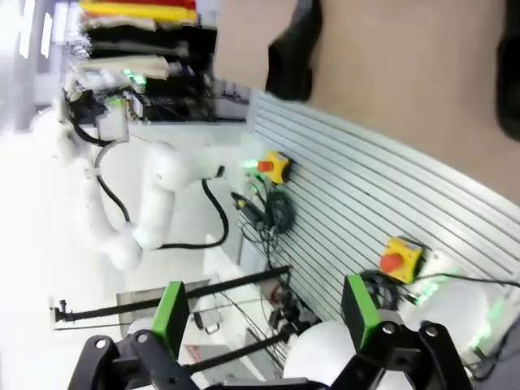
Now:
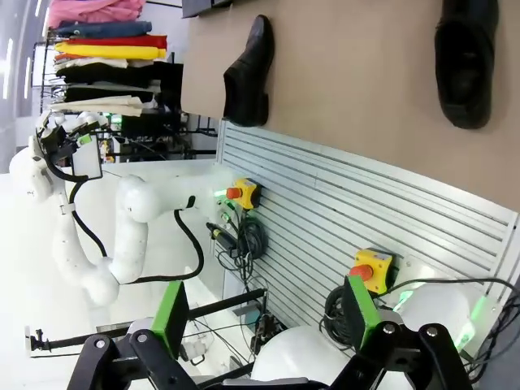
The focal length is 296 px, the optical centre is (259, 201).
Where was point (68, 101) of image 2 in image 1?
[92, 61]
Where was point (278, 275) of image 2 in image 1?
[302, 251]
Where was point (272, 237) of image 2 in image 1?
[300, 214]
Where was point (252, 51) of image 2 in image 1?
[299, 25]
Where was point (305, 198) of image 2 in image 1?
[338, 179]
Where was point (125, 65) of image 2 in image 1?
[153, 27]
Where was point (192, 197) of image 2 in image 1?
[222, 168]
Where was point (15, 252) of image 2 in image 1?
[33, 213]
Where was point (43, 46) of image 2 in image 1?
[65, 3]
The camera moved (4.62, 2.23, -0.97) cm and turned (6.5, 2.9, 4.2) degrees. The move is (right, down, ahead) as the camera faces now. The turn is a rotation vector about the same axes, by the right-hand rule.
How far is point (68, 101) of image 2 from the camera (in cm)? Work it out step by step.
Same point in image 1: (92, 61)
Lens distortion: too large to triangulate
Depth by eye ≈ 164.6 cm
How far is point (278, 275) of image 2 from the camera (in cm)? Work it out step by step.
Same point in image 1: (302, 251)
Lens distortion: small
Without the rotation = (302, 251) rotated by (-6.5, -2.9, -4.2) degrees = (293, 283)
Parallax in x = 293 - 278 = 15 px
Pixels from centre = 293 - 259 = 34 px
Depth = (focal length * move right - pixels from centre * move ahead) / parallax = (296 * 4.62 - 34 * (-0.97)) / 15 = (1367.52 - (-32.98)) / 15 = 1400.5 / 15 = 93.4 cm
